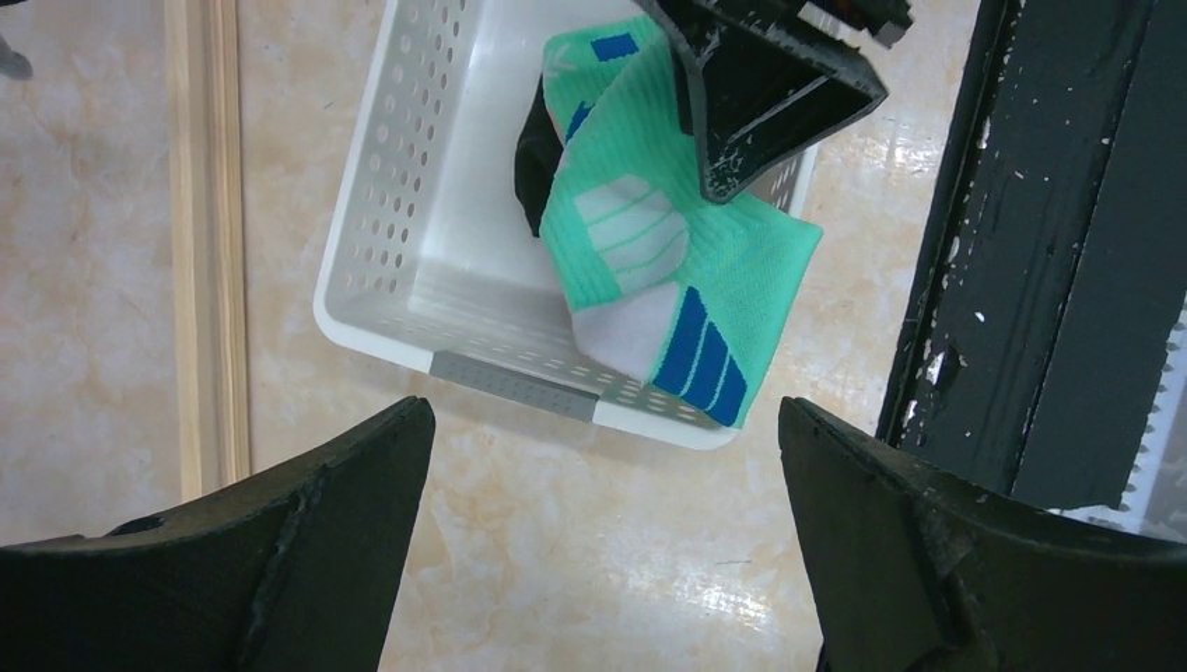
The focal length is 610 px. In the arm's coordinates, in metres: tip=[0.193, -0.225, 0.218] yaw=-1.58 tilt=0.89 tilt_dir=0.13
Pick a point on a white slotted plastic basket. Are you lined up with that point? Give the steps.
White slotted plastic basket: pixel (378, 238)
Going straight down, the gripper lands at: (641, 387)
Error right in the image ≈ -0.145 m
Error up in the image ≈ 0.072 m
Image right, in the arm's axes = (cos(yaw), sin(yaw)) = (cos(-1.58), sin(-1.58)) = (-0.009, -1.000)
Image up, in the arm's axes = (-sin(yaw), cos(yaw)) = (1.000, -0.009)
Move = error right × image right + error up × image up = -0.145 × (-0.009, -1.000) + 0.072 × (1.000, -0.009) = (0.073, 0.144) m
Target = tip + move = (0.193, -0.225) + (0.073, 0.144) = (0.266, -0.081) m
Length of the move = √(0.073² + 0.144²) = 0.161 m
Lined up (within 0.02 m)? 0.161 ≥ 0.02, so no
